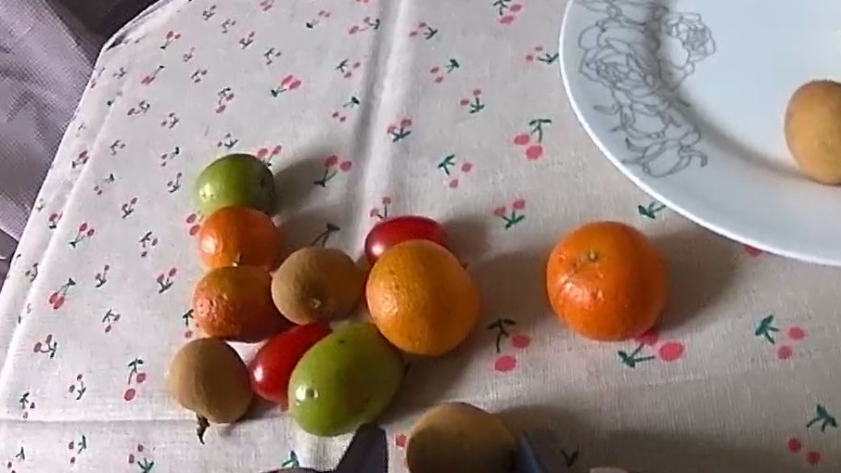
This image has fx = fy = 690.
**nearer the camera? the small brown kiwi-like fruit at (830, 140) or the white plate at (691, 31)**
the small brown kiwi-like fruit

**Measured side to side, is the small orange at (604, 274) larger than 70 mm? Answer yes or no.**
no

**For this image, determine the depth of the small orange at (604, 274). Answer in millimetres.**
around 172 mm

